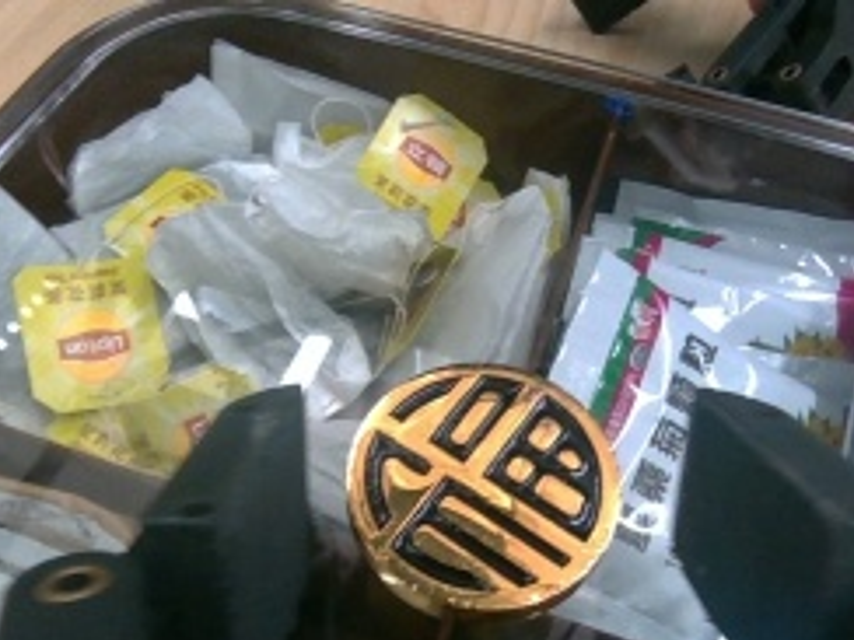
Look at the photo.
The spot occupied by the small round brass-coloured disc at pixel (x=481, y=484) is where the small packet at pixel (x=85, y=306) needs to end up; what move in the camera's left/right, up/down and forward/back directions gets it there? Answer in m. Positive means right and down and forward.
[0.080, 0.032, -0.071]
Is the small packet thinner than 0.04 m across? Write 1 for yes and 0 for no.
1
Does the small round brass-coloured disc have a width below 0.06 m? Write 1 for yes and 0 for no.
1
